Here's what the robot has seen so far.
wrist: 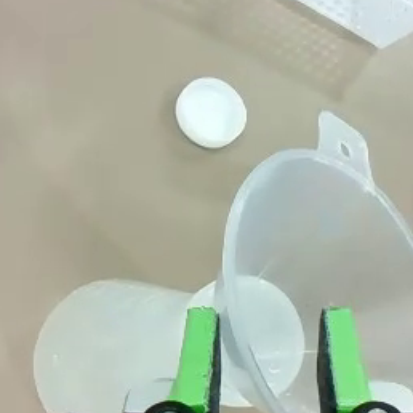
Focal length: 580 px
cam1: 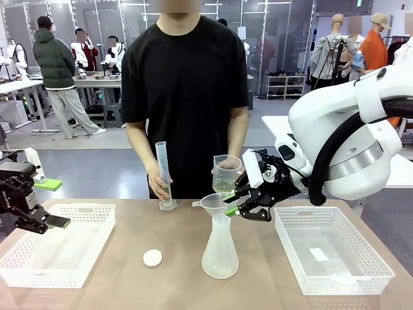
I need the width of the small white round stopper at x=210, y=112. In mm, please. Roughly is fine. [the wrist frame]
53mm

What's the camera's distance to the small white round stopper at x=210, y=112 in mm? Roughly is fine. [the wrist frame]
425mm

